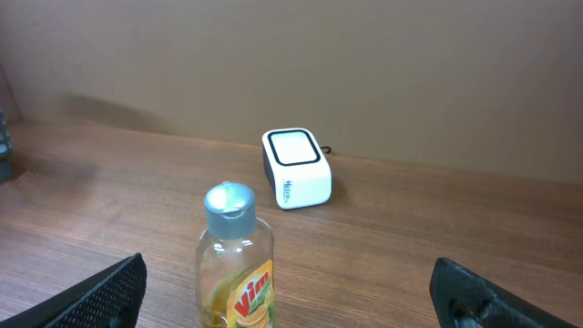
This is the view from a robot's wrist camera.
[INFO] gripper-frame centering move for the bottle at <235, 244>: 33 mm left; 50 mm down
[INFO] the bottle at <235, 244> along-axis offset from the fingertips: 73 mm
